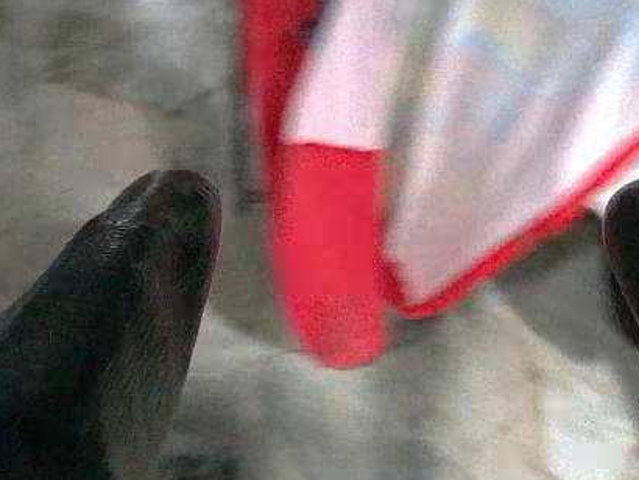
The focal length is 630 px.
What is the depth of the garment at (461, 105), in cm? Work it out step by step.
Actual size ≈ 23.0 cm
Edges: (309, 56), (631, 161)
Size in pixels = √((631 − 309)² + (161 − 56)²) = 339 px
Depth = focal length × actual size ÷ size in pixels = 630 × 23.0 ÷ 339 = 42.7 cm
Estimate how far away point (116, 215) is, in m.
0.078
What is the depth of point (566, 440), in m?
0.892
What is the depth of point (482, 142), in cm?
45.2
